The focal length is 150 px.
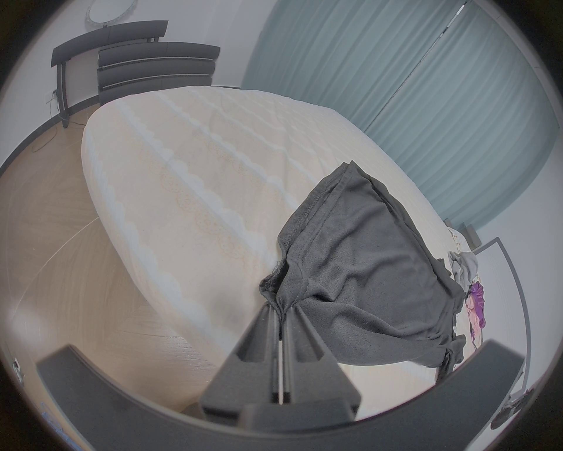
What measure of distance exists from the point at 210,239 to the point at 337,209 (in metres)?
0.165

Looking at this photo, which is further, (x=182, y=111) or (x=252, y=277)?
(x=182, y=111)

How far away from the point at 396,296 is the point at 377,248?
7.5cm

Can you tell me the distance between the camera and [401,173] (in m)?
0.815

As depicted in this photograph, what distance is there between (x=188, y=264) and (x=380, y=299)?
0.208m

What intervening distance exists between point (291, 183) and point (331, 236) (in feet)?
0.289

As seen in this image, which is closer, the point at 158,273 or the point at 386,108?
the point at 158,273

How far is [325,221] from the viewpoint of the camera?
0.594ft

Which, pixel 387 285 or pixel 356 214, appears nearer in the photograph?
pixel 387 285

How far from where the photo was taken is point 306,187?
21.2 cm

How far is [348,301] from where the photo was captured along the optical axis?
13.5cm

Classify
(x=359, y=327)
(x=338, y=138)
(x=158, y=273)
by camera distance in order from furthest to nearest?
(x=338, y=138) → (x=359, y=327) → (x=158, y=273)

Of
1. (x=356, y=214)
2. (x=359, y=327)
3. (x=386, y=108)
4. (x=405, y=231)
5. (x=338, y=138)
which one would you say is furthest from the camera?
(x=386, y=108)

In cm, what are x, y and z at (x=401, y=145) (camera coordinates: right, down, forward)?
(112.7, -75.2, 109.2)

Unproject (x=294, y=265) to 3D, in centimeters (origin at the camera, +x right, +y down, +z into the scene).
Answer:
(1.1, 3.4, 12.7)

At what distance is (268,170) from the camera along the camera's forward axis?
195mm

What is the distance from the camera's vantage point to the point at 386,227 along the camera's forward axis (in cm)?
24.4

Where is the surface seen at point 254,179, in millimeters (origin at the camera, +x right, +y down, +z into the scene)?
(-31, -55, 175)

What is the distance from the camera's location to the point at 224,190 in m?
0.148

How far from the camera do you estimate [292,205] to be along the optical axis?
180 millimetres

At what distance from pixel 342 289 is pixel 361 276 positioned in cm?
3.4

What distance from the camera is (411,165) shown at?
3.695 ft

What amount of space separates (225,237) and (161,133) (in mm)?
174
